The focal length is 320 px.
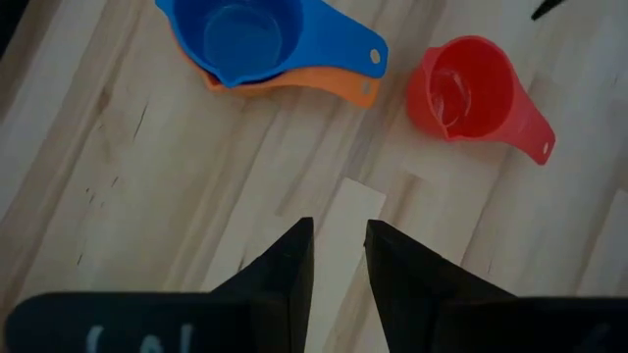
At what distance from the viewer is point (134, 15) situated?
0.743 feet

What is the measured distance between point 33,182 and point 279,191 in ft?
0.560

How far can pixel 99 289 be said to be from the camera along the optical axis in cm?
23.0

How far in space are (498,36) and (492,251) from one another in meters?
0.198

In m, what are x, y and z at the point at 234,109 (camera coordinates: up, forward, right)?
(0.054, 0.243, -0.063)

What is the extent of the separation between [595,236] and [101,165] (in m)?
0.455

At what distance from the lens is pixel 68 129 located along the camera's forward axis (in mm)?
221

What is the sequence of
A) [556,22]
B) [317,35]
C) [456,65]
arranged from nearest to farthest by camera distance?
1. [317,35]
2. [456,65]
3. [556,22]

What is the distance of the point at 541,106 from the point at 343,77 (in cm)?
21.6

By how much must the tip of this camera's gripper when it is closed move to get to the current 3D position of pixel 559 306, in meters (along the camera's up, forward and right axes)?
(0.005, -0.075, 0.017)

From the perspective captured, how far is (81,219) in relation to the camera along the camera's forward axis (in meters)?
0.225

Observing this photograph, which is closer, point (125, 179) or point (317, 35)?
point (317, 35)

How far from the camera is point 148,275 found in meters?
0.236

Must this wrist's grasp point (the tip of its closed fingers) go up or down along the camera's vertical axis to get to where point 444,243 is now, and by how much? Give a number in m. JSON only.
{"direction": "down", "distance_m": 0.039}

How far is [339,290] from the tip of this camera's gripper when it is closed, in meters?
0.175

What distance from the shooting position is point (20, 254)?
219 mm

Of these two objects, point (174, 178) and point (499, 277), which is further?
point (499, 277)

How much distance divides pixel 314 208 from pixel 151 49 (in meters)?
0.170

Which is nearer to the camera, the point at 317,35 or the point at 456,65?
the point at 317,35

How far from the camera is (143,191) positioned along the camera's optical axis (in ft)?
0.764

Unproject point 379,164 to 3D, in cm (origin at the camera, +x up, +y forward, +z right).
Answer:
(1.3, 27.0, 5.3)

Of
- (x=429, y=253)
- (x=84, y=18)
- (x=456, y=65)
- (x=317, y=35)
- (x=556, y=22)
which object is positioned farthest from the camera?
(x=556, y=22)

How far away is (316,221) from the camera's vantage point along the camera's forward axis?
261 millimetres

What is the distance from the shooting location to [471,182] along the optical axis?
11.35 inches

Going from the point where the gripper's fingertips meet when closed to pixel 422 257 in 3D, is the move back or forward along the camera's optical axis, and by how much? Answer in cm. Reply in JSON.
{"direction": "back", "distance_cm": 3.4}

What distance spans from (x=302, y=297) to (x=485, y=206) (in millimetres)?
269

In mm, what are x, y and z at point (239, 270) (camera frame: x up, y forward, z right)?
(-72, 250, -60)
